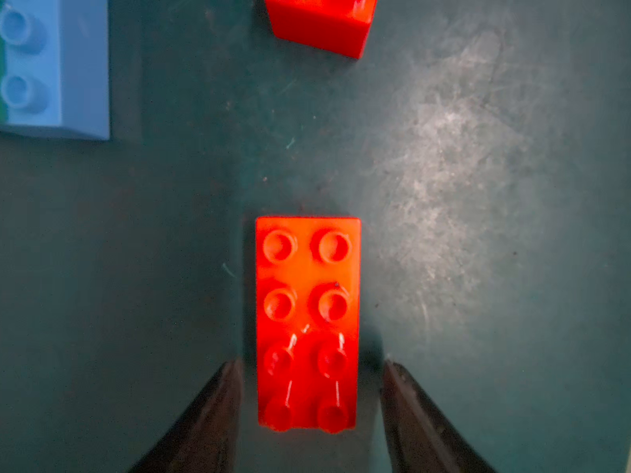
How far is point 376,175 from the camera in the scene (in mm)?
94

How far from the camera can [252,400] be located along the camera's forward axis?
0.10 meters

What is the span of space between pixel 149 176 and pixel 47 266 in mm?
50

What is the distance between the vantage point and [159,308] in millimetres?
99

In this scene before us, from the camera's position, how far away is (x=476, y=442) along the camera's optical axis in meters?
0.10

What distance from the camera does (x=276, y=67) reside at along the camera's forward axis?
0.296 ft

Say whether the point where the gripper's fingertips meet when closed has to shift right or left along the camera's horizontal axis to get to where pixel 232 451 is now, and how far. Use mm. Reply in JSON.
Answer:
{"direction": "left", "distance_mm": 26}

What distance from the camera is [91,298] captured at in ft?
0.32

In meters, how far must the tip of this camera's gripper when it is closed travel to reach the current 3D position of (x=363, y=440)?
0.03

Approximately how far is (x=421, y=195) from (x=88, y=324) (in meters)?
0.13

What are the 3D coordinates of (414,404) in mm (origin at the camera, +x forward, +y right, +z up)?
(73, 27, -43)

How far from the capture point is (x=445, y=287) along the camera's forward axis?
0.10 m

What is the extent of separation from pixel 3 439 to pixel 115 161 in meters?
0.11

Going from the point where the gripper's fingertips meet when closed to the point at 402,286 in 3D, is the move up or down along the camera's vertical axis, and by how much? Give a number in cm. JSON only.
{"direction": "up", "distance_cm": 3.1}

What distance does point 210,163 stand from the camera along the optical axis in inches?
3.68

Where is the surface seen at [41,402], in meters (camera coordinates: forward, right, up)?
(0.102, -0.106, -0.060)

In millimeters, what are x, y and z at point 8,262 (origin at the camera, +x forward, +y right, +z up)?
(97, -113, -9)

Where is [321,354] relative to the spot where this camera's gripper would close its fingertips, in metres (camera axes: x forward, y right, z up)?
(-0.018, 0.002, 0.016)

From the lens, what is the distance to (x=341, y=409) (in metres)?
0.08

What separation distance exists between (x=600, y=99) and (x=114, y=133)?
0.17 meters

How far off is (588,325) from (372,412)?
3.41 inches

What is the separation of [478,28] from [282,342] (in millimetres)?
116
